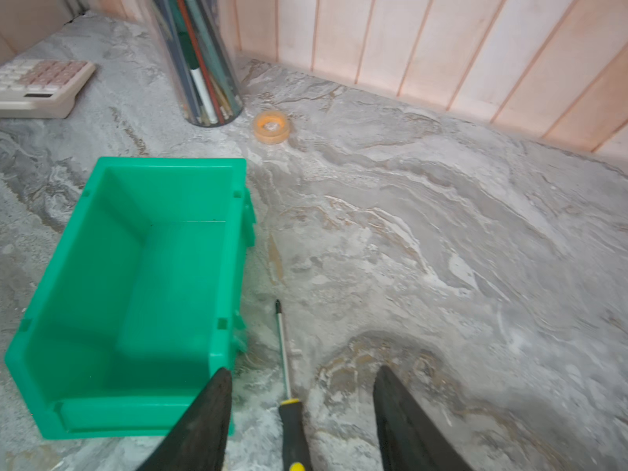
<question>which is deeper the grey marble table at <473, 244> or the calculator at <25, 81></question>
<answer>calculator</answer>
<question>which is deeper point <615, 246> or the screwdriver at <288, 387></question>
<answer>point <615, 246></answer>
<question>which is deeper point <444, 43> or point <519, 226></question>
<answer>point <444, 43></answer>
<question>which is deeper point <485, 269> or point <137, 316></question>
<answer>point <485, 269></answer>
